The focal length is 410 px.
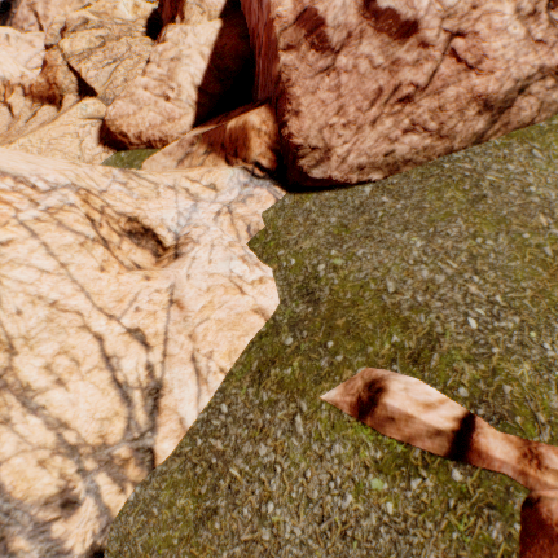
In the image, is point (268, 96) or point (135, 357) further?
point (268, 96)

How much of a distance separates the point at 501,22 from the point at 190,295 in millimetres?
4314

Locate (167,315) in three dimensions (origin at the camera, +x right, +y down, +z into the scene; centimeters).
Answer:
(-103, 35, 377)

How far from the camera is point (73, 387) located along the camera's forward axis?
10.2 feet

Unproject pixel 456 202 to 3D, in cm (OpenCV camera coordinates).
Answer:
(170, -71, 412)

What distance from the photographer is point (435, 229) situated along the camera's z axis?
13.0 feet

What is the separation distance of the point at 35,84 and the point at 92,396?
7.57 m

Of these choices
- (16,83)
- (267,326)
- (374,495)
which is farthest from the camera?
(16,83)

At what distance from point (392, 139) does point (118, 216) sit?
3.08 meters

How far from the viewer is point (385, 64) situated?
4.84 m

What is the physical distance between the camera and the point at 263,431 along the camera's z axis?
124 inches

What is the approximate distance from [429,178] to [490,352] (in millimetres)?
2162

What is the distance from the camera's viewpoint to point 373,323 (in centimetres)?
347

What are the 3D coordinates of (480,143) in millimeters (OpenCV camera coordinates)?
(2145, -1425, 4634)

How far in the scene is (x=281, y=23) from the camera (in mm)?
5179

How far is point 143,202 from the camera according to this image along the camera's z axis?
14.8 feet

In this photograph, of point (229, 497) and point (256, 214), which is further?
point (256, 214)

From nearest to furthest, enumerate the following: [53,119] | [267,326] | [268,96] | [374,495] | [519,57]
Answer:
[374,495] < [267,326] < [519,57] < [268,96] < [53,119]

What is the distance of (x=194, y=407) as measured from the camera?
3.52 metres

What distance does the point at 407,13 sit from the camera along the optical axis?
4.70 metres

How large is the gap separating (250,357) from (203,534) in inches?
57.3

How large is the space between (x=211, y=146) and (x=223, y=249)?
83.3 inches
